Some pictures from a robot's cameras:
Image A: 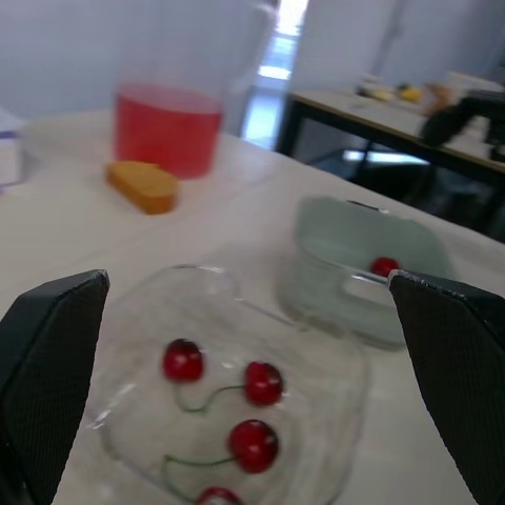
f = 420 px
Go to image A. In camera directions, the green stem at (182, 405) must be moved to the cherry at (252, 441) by 1.8 inches right, 0.4 inches down and 1.4 inches back.
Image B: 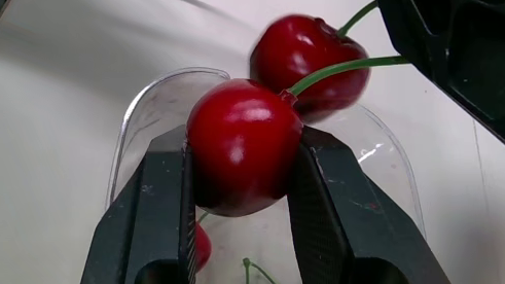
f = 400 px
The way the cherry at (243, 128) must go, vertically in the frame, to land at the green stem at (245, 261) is down.
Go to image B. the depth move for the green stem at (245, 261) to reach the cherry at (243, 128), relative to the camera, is closer
